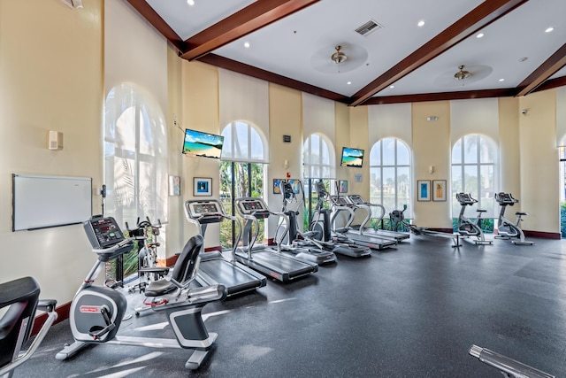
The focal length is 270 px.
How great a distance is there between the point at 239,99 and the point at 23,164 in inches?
200

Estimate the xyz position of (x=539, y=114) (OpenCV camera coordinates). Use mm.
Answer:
(8456, -2445, 8734)

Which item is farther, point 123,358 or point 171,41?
point 171,41

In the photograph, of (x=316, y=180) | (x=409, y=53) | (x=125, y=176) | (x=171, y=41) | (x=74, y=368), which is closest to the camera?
(x=74, y=368)

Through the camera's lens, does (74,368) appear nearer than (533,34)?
Yes

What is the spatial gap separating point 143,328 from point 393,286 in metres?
3.80

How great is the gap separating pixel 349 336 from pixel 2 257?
12.6ft

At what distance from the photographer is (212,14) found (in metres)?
5.11

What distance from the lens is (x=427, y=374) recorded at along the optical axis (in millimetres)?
2391

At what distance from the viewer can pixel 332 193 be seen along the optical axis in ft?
31.7

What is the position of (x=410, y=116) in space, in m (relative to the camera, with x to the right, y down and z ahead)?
(4.78, -2.71, 9.93)

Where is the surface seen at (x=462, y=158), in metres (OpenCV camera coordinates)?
(6.50, -1.09, 9.63)

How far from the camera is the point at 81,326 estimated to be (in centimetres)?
270

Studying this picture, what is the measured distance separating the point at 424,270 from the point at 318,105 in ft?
20.4

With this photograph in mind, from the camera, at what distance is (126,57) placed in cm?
454

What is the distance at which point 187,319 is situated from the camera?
2.65 m

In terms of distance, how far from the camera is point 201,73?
6.55 metres

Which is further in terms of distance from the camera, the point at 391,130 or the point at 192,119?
the point at 391,130

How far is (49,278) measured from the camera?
324 centimetres

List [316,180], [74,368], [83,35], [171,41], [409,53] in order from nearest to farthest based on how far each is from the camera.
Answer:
[74,368], [83,35], [171,41], [409,53], [316,180]

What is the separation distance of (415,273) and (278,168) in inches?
179

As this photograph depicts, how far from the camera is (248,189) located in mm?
7527

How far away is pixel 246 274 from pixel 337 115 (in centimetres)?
730
